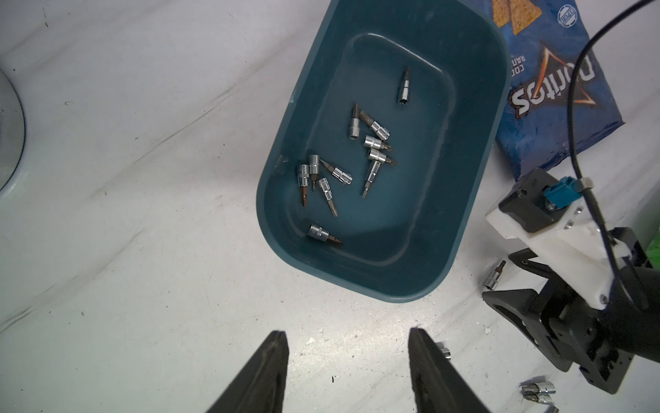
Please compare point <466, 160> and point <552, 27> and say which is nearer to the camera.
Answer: point <466, 160>
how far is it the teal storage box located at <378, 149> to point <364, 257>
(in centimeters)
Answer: 10.7 cm
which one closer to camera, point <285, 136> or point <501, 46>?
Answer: point <285, 136>
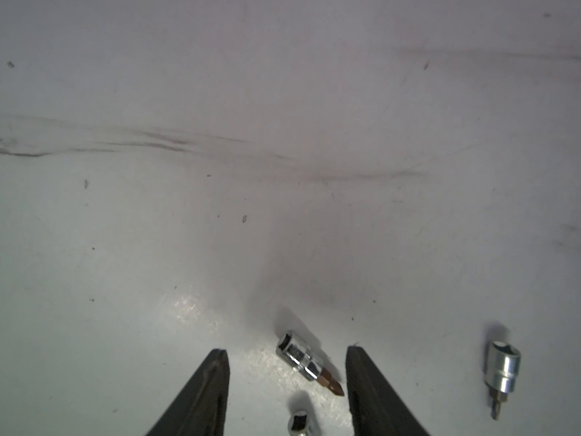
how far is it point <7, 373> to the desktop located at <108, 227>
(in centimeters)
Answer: 8.5 cm
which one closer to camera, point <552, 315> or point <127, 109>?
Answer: point <127, 109>
